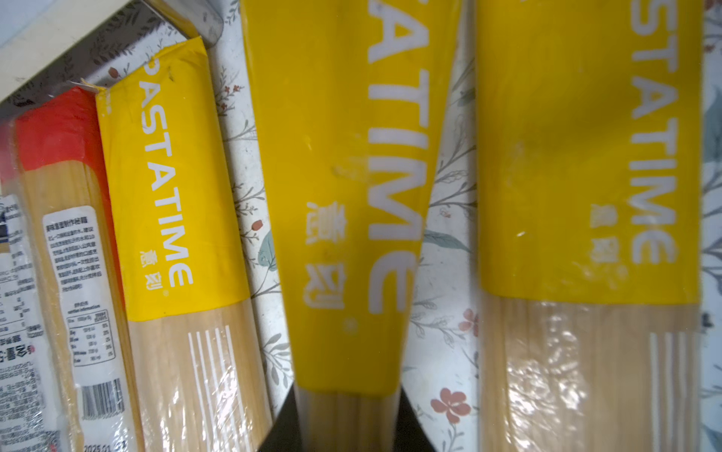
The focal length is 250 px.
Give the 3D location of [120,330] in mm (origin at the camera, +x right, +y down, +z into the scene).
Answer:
(-145, 66, 161)

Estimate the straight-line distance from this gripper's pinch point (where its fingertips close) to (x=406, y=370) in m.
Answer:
0.07

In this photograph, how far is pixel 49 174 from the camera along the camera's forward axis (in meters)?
0.16

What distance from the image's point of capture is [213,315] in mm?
146

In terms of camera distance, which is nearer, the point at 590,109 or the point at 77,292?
the point at 590,109

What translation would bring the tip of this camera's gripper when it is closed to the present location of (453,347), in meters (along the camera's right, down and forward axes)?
(0.060, 0.016, 0.047)

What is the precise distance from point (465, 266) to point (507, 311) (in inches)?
1.13

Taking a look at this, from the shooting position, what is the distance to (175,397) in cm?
14.9

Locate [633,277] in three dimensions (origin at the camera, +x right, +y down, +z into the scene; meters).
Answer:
(0.114, 0.021, 0.101)

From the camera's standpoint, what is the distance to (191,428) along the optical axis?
5.83 inches

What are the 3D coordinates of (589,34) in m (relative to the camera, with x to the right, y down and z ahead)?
(0.098, -0.070, 0.102)

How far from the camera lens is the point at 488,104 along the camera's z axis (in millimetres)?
120

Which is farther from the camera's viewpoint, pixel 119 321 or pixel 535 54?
pixel 119 321

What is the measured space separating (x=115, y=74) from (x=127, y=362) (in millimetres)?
187

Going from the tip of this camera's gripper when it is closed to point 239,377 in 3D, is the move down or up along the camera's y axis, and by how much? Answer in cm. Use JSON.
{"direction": "down", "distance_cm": 3.6}

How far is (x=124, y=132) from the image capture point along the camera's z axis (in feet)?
0.50

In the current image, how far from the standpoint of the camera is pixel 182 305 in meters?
0.15

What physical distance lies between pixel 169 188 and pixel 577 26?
0.686 feet

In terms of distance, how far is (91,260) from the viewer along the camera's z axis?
6.35 inches

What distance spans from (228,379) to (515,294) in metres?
0.16

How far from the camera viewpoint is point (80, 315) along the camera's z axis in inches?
6.33

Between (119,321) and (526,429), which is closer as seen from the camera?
(526,429)

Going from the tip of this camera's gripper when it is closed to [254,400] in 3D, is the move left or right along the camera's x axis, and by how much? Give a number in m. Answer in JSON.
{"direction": "left", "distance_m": 0.055}

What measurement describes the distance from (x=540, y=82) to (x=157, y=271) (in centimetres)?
21.5
